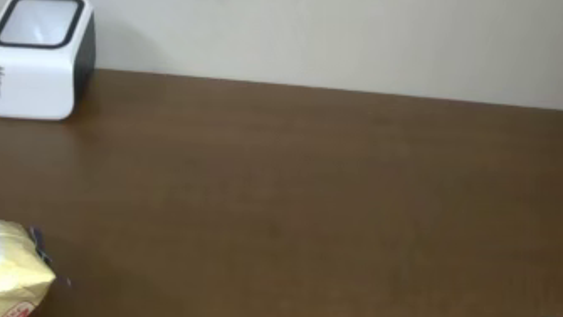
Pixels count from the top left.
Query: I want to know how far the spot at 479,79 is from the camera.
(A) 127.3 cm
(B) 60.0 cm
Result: B
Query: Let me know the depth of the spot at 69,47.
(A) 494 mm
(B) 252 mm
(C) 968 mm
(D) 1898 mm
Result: A
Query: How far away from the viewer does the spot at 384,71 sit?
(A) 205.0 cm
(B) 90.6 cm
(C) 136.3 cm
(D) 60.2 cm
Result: D
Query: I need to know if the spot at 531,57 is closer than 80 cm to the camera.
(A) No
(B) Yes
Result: B
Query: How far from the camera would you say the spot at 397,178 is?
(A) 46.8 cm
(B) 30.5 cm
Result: A
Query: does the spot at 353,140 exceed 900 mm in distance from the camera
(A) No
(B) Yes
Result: A
